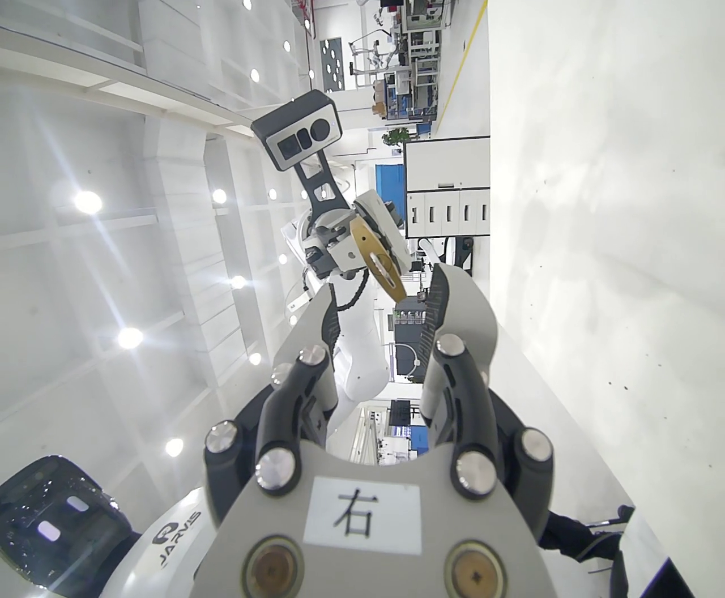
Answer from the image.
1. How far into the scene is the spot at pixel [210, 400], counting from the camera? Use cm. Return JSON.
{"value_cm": 382.6}
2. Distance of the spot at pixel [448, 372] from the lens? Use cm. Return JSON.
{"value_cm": 7.9}
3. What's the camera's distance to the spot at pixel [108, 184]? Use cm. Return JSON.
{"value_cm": 277.1}
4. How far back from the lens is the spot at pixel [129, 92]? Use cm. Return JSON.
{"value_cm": 243.2}
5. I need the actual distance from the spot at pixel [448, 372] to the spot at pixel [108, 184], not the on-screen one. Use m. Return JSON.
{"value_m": 4.172}
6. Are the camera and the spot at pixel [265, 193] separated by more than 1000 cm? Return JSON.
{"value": false}
